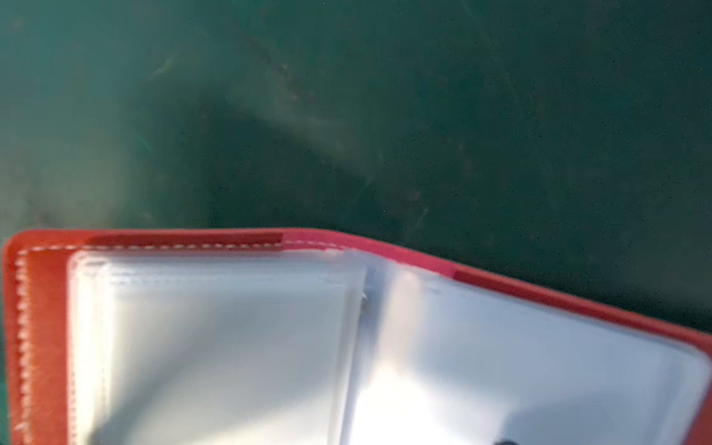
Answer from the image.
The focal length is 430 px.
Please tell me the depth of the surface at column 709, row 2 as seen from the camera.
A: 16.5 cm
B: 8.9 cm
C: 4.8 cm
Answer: B
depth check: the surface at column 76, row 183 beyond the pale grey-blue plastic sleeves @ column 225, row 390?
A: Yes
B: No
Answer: A
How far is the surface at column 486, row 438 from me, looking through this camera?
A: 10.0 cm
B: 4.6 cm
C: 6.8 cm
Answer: A
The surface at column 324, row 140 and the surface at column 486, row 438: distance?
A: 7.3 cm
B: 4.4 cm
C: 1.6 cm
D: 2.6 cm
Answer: A
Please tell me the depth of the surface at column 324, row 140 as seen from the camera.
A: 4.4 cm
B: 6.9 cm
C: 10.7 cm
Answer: C
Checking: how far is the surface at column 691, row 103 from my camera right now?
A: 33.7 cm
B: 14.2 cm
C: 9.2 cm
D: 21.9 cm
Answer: C
